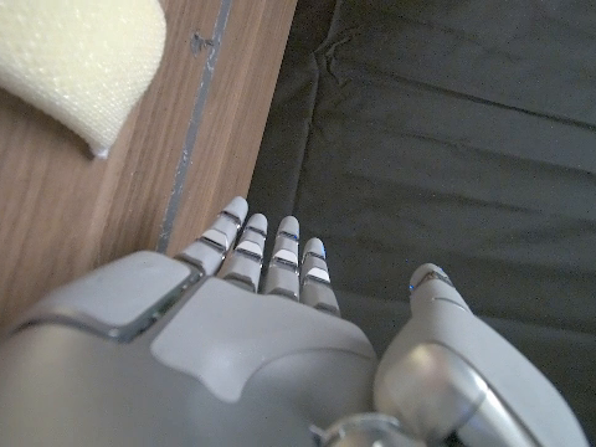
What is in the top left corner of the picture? It is a pale yellow, soft-looking item with a woven texture, possibly a sponge.
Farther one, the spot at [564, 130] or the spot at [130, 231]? spot at [564, 130]
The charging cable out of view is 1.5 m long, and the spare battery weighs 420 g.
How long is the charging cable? 1.5 m
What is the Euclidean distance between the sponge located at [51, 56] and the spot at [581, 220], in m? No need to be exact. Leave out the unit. 0.69
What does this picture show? A grey robotic hand reaches out over a wood-grain surface and a dark, creased cloth, with a pale yellow textured item at the upper left.
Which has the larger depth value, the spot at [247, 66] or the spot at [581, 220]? spot at [581, 220]
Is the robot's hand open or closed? It is open.
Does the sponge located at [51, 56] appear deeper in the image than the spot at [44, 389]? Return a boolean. True
